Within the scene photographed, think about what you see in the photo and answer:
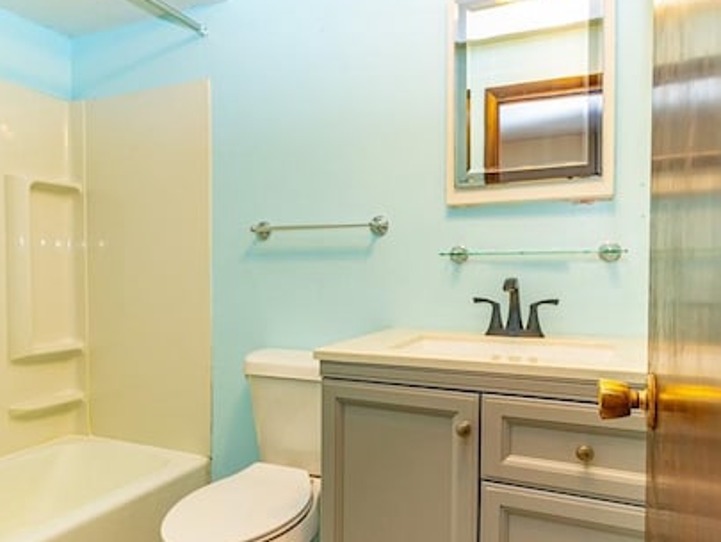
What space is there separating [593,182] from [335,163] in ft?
2.70

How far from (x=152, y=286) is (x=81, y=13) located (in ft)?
3.66

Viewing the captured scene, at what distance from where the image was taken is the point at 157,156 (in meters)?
2.18

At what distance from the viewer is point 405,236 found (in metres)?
1.76

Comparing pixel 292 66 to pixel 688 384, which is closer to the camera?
pixel 688 384

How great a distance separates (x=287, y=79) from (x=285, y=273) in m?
0.70

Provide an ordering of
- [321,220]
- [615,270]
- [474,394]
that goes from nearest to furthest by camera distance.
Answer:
[474,394] < [615,270] < [321,220]

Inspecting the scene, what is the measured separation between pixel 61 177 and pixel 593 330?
2.17 m

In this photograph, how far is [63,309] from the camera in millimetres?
2262

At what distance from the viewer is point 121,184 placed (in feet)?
7.37

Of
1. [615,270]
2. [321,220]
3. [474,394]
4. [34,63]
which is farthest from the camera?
[34,63]

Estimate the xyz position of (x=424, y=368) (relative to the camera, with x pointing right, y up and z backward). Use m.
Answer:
(0.15, -0.23, -1.23)

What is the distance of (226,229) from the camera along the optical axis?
2.04 m

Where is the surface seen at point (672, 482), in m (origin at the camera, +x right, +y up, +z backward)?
(0.30, -0.21, -0.51)

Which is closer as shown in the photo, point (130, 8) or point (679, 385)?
point (679, 385)

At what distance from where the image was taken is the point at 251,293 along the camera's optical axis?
199 centimetres

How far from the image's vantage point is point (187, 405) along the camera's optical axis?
2.09 metres

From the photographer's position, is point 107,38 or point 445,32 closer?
point 445,32

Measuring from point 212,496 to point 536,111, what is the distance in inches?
56.9

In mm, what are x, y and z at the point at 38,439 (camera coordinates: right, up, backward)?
(-1329, -695, -2142)

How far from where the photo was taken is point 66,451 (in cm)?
214

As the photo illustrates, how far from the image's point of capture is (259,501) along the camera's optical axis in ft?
4.71

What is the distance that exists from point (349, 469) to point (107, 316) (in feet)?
4.79
